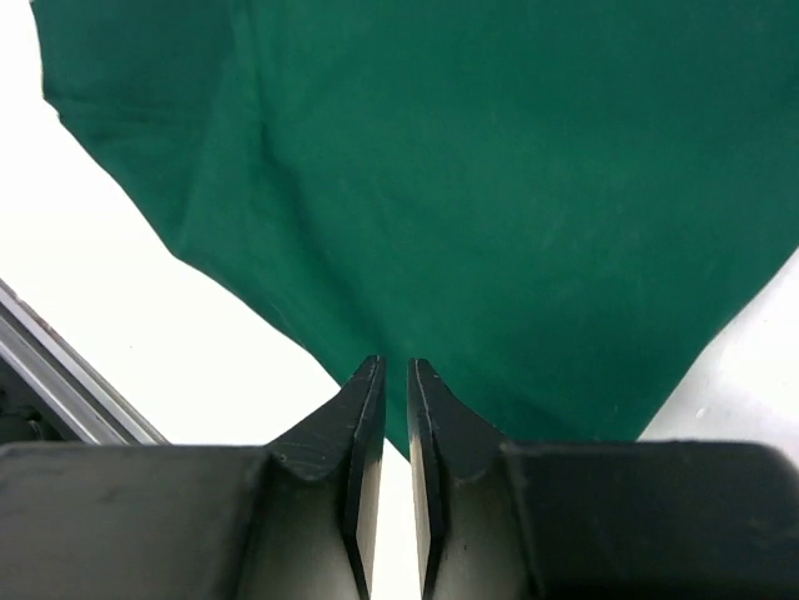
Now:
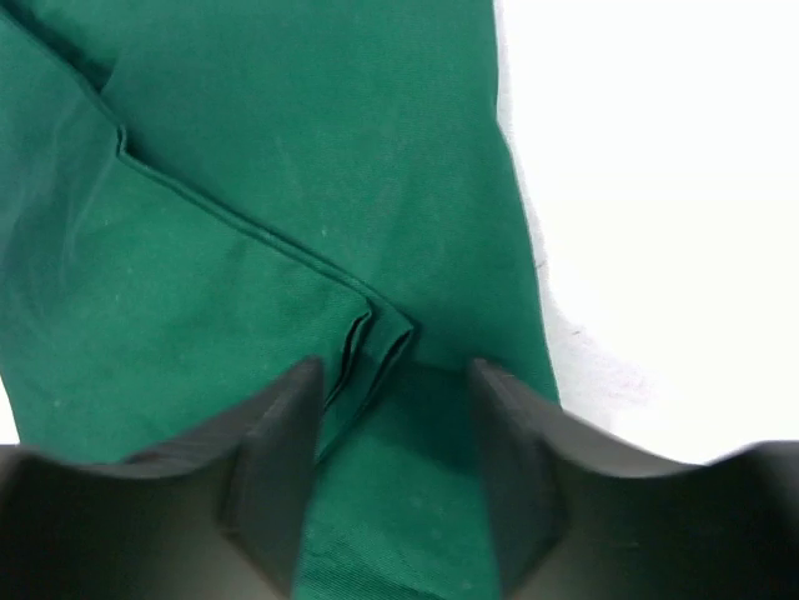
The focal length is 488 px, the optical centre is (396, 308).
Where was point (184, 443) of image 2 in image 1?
on the gripper
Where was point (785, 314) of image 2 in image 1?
out of view
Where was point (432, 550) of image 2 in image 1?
hidden
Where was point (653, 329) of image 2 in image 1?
out of view
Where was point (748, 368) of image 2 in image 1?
out of view
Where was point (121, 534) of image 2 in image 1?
on the gripper
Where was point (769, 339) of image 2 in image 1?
out of view
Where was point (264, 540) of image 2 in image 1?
on the gripper
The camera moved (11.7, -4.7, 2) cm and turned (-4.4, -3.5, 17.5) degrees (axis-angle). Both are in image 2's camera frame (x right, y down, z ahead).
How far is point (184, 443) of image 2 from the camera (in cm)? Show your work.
In image 1: it moves with the camera, so can't triangulate
Depth by eye ≈ 8.2 cm
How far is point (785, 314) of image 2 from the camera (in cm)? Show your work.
In image 1: out of view, so can't triangulate
Depth by eye ≈ 16.0 cm
